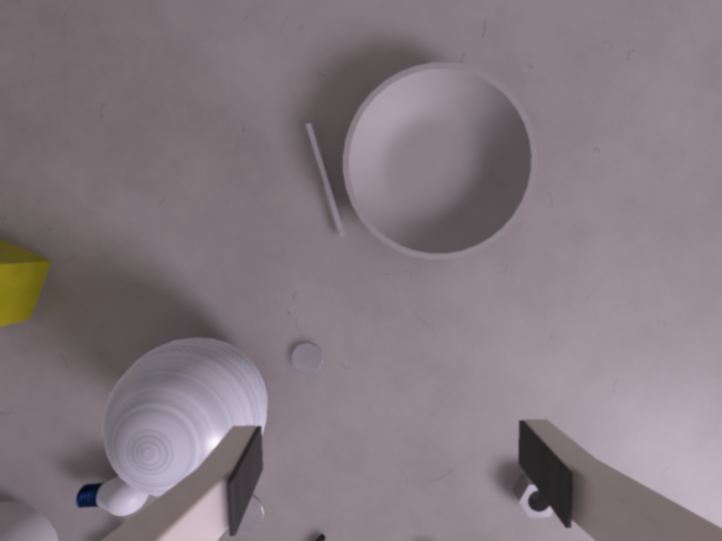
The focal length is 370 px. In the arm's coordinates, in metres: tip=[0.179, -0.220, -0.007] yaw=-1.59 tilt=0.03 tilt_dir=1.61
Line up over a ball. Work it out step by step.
Ball: at (178, 410)
Going straight down, the gripper lands at: (381, 360)
Offset right in the image ≈ -0.083 m
Offset up in the image ≈ 0.002 m
Image right, in the arm's axes = (cos(yaw), sin(yaw)) = (cos(-1.59), sin(-1.59)) = (-0.019, -1.000)
Image up, in the arm's axes = (-sin(yaw), cos(yaw)) = (1.000, -0.019)
Move = offset right · image right + offset up · image up = -0.083 · (-0.019, -1.000) + 0.002 · (1.000, -0.019) = (0.004, 0.083) m
Goal = tip + move = (0.179, -0.220) + (0.004, 0.083) = (0.183, -0.137) m
Length of the move = √(0.004² + 0.083²) = 0.083 m
Lined up already (within 0.02 m)? 0.083 ≥ 0.02, so no
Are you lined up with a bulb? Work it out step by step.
Bulb: at (111, 497)
Going straight down, the gripper lands at: (381, 360)
Offset right in the image ≈ -0.147 m
Offset up in the image ≈ -0.067 m
Image right, in the arm's axes = (cos(yaw), sin(yaw)) = (cos(-1.59), sin(-1.59)) = (-0.019, -1.000)
Image up, in the arm's axes = (-sin(yaw), cos(yaw)) = (1.000, -0.019)
Move = offset right · image right + offset up · image up = -0.147 · (-0.019, -1.000) + (-0.067) · (1.000, -0.019) = (-0.064, 0.148) m
Goal = tip + move = (0.179, -0.220) + (-0.064, 0.148) = (0.115, -0.072) m
Length of the move = √((-0.064)² + 0.148²) = 0.161 m
Lined up (within 0.02 m)? 0.161 ≥ 0.02, so no
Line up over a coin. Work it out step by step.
Coin: at (252, 515)
Going straight down, the gripper lands at: (381, 360)
Offset right in the image ≈ -0.077 m
Offset up in the image ≈ -0.093 m
Image right, in the arm's axes = (cos(yaw), sin(yaw)) = (cos(-1.59), sin(-1.59)) = (-0.019, -1.000)
Image up, in the arm's axes = (-sin(yaw), cos(yaw)) = (1.000, -0.019)
Move = offset right · image right + offset up · image up = -0.077 · (-0.019, -1.000) + (-0.093) · (1.000, -0.019) = (-0.092, 0.079) m
Goal = tip + move = (0.179, -0.220) + (-0.092, 0.079) = (0.087, -0.141) m
Length of the move = √((-0.092)² + 0.079²) = 0.121 m
Lined up already (within 0.02 m)? 0.121 ≥ 0.02, so no
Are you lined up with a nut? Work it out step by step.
Nut: at (530, 504)
Going straight down, the gripper lands at: (381, 360)
Offset right in the image ≈ 0.085 m
Offset up in the image ≈ -0.084 m
Image right, in the arm's axes = (cos(yaw), sin(yaw)) = (cos(-1.59), sin(-1.59)) = (-0.019, -1.000)
Image up, in the arm's axes = (-sin(yaw), cos(yaw)) = (1.000, -0.019)
Move = offset right · image right + offset up · image up = 0.085 · (-0.019, -1.000) + (-0.084) · (1.000, -0.019) = (-0.086, -0.083) m
Goal = tip + move = (0.179, -0.220) + (-0.086, -0.083) = (0.093, -0.303) m
Length of the move = √((-0.086)² + (-0.083)²) = 0.120 m
Lined up (within 0.02 m)? 0.120 ≥ 0.02, so no
